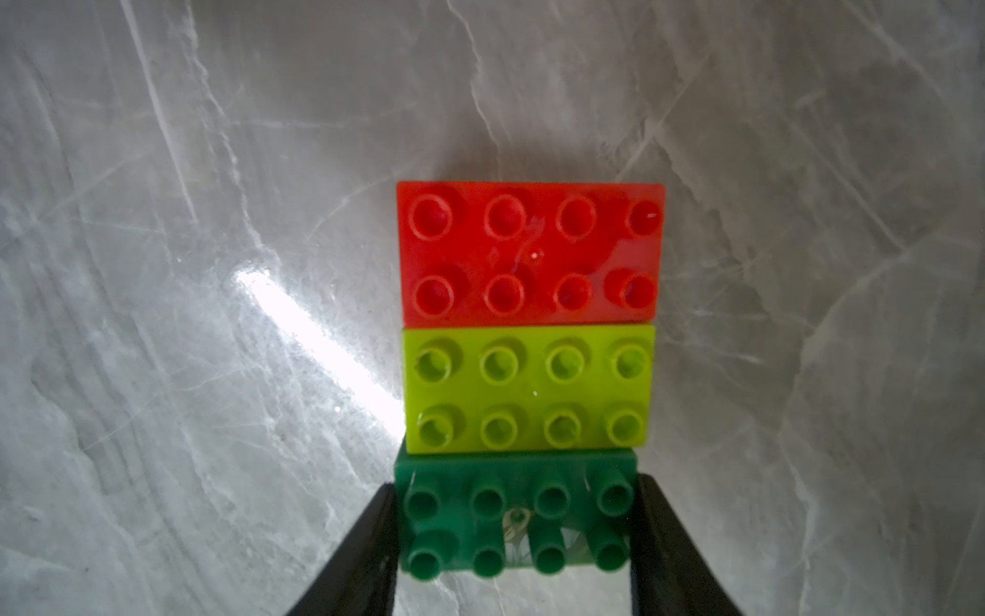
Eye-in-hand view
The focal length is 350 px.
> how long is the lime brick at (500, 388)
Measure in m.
About 0.063 metres.
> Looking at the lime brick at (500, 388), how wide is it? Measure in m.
About 0.030 metres.
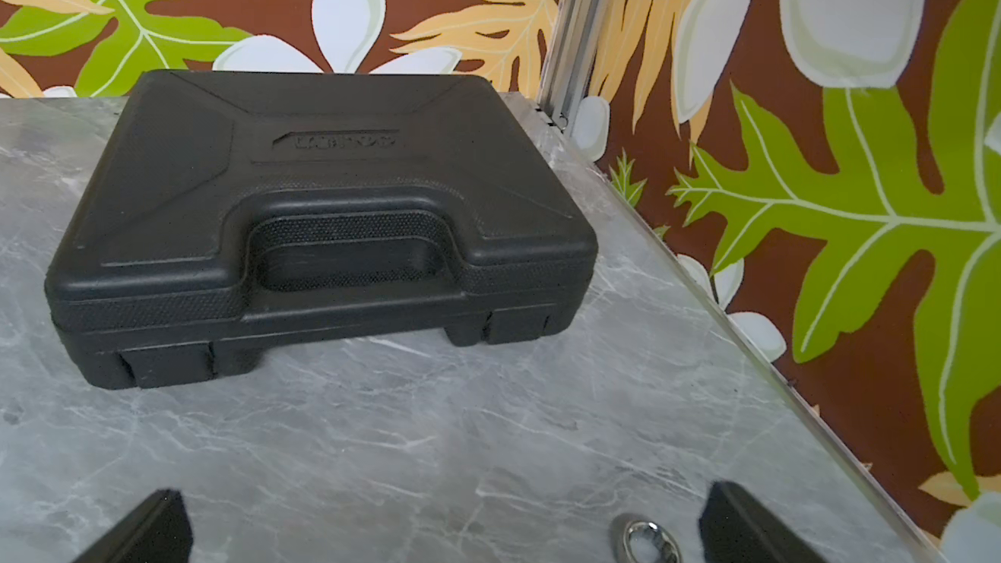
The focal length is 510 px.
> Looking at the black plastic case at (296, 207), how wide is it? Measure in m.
About 0.223 metres.
